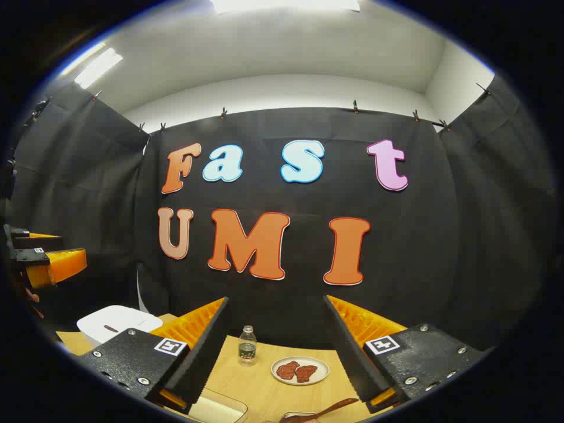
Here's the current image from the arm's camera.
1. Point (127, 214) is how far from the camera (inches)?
34.1
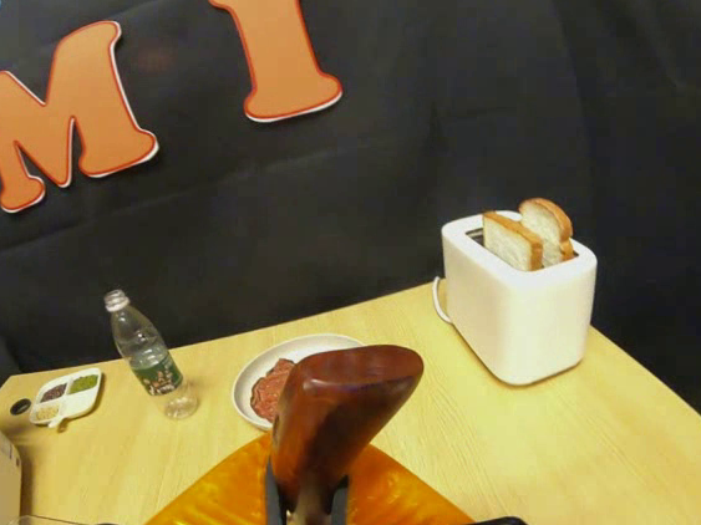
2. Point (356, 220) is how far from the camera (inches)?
26.7
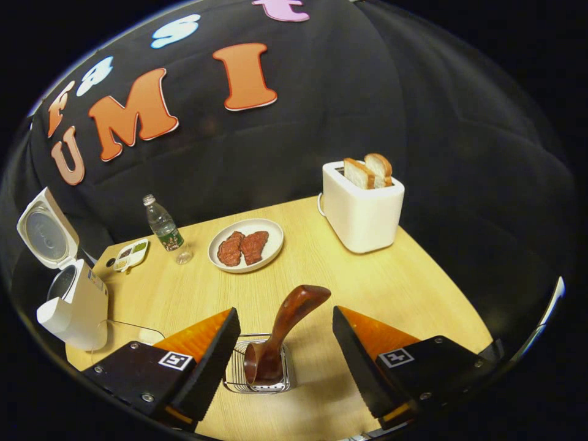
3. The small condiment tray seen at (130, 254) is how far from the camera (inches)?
20.5
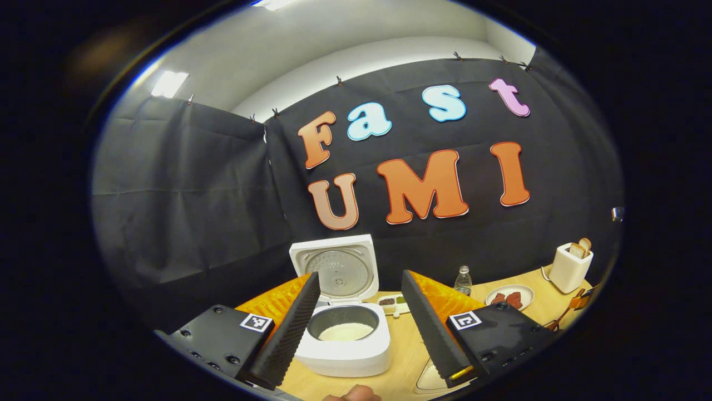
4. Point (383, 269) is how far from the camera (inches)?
32.9
